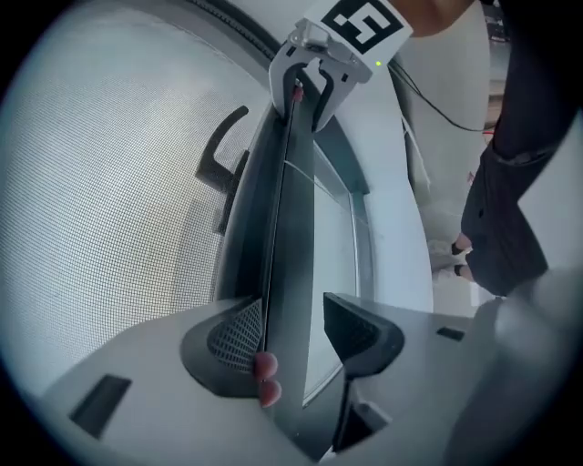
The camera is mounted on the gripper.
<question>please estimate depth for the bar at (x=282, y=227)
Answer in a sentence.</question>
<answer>The z-distance from the camera to the bar at (x=282, y=227) is 11.5 centimetres.</answer>
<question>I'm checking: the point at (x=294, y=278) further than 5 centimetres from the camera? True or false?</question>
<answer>true</answer>
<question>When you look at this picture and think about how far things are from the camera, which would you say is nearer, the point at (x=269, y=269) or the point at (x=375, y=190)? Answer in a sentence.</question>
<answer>In this photo, of the point at (x=269, y=269) and the point at (x=375, y=190), the one closer to the camera is the point at (x=269, y=269).</answer>
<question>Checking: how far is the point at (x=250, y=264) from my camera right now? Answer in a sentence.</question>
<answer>In this image, the depth of the point at (x=250, y=264) is roughly 9.6 centimetres.</answer>
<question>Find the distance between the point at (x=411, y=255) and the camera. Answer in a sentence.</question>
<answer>The point at (x=411, y=255) is at a depth of 57.7 centimetres.</answer>
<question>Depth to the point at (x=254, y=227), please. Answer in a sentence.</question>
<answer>The distance between the camera and the point at (x=254, y=227) comes out to 10.2 centimetres.</answer>
